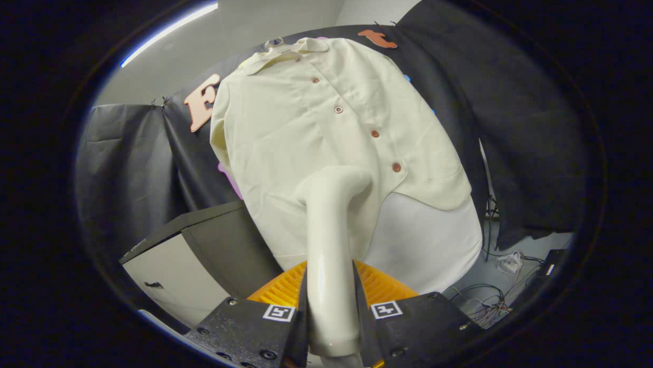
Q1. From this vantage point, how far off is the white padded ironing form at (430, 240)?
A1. 25.8cm.

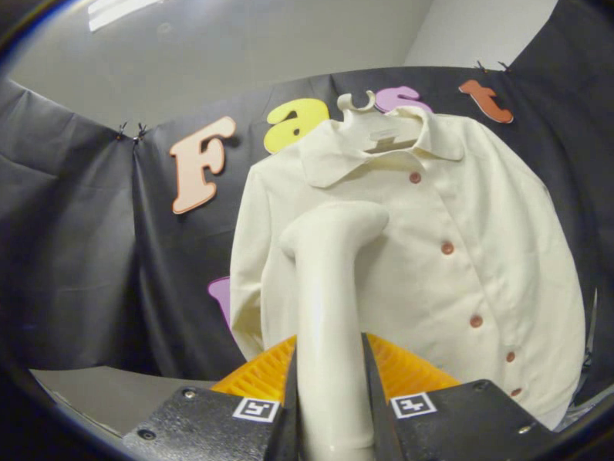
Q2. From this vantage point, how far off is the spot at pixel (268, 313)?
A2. 24.9cm.

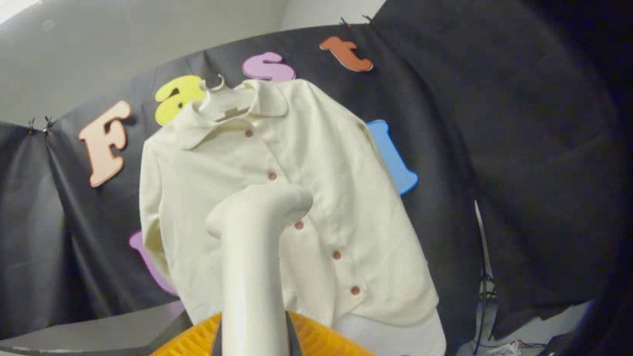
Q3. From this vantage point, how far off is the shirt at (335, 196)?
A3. 42.2cm.

